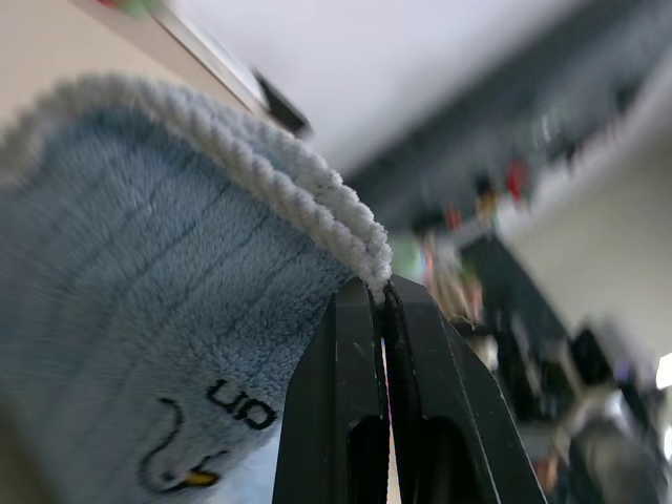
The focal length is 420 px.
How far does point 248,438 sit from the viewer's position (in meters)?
0.104

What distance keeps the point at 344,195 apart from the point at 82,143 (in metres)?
0.067

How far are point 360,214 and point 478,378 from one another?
4.6 centimetres

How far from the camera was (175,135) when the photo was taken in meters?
0.100

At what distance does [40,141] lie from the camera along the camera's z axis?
0.339 ft

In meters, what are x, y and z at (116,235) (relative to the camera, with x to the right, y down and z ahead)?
(-0.054, -0.004, 0.102)

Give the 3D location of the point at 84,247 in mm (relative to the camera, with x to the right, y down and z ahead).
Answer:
(-62, -1, 103)

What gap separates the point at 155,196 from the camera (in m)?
0.101

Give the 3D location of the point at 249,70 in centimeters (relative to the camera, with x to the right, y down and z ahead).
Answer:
(-14.8, -31.7, 71.4)

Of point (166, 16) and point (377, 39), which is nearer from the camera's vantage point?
point (166, 16)

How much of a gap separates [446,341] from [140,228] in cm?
7.7

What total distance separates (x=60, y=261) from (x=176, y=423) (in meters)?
0.051

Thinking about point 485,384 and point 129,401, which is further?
point 129,401

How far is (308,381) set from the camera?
0.066 meters

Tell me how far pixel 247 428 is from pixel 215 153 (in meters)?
0.068

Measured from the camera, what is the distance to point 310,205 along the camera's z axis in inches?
3.81

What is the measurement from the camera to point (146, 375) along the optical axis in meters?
0.105

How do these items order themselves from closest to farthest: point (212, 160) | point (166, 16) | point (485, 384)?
point (485, 384) < point (212, 160) < point (166, 16)

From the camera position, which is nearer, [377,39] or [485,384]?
[485,384]

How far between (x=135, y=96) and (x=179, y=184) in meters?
0.024

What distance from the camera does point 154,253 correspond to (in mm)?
101

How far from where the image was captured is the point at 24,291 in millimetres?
107

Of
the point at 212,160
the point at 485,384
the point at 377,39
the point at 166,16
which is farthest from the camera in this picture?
the point at 377,39
